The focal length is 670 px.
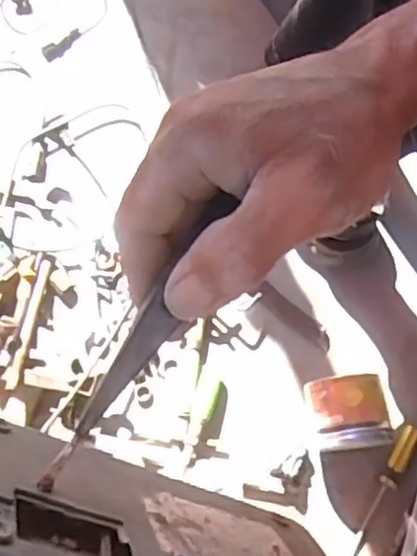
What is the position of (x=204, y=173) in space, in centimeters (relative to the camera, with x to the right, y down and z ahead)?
(-0.1, -3.8, 23.9)

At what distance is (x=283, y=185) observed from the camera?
0.723 ft

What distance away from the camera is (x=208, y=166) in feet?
0.77

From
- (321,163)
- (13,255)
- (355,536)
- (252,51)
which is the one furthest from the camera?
(252,51)

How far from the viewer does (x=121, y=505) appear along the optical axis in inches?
10.18

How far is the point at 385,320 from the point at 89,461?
57.3cm

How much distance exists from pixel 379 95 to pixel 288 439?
0.56 meters

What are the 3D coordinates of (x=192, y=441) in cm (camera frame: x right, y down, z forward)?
(-1.5, 16.6, 75.4)

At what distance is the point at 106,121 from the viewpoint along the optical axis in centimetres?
86.9

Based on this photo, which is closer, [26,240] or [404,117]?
[404,117]

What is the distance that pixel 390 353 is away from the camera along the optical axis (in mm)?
782

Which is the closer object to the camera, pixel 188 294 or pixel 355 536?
pixel 188 294

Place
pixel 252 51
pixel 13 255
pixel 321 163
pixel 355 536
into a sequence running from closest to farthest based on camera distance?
pixel 321 163 < pixel 355 536 < pixel 13 255 < pixel 252 51

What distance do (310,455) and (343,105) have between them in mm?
568

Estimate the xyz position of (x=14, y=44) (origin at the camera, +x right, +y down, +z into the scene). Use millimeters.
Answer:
(-275, -329, 918)

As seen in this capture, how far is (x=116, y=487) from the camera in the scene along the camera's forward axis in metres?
0.27

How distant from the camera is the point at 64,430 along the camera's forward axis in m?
0.75

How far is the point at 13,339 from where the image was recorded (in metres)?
0.76

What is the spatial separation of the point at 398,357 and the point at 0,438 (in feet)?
1.95

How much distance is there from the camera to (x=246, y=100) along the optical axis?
0.23 m

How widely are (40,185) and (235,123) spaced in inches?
25.79

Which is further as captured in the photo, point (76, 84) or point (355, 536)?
point (76, 84)

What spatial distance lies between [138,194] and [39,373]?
539 mm
